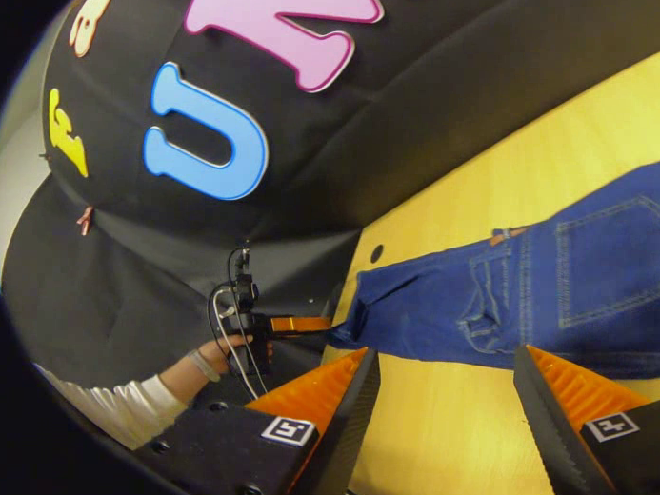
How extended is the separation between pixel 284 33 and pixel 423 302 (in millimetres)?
481

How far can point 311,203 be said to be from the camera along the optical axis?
2.151 feet

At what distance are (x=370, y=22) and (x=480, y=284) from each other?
39.6 cm

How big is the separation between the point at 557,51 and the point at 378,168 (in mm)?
377

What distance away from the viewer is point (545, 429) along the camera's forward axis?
69mm

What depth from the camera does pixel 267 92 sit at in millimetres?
414

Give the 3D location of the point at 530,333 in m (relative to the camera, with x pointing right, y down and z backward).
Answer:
(0.177, 0.098, -0.228)

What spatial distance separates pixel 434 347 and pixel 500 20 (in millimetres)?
498

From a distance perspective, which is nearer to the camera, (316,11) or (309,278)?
(316,11)

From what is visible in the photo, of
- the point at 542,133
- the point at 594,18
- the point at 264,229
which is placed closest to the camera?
the point at 594,18

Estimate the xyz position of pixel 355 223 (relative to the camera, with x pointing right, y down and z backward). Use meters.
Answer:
(0.063, -0.067, -0.749)

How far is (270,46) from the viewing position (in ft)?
1.103

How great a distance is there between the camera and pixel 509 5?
7.87 inches

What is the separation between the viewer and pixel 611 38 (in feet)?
0.551

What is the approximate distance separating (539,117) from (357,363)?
1.552 ft

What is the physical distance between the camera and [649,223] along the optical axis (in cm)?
13.4

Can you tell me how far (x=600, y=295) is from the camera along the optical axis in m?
0.169

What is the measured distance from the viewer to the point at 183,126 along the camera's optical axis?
0.501m

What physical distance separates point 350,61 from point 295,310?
0.896 meters

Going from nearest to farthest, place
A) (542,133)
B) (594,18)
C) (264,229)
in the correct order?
(594,18), (542,133), (264,229)

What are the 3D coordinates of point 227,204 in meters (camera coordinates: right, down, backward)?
(-0.252, -0.107, -0.698)

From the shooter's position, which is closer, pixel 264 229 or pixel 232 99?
pixel 232 99

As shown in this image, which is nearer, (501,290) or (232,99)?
(501,290)
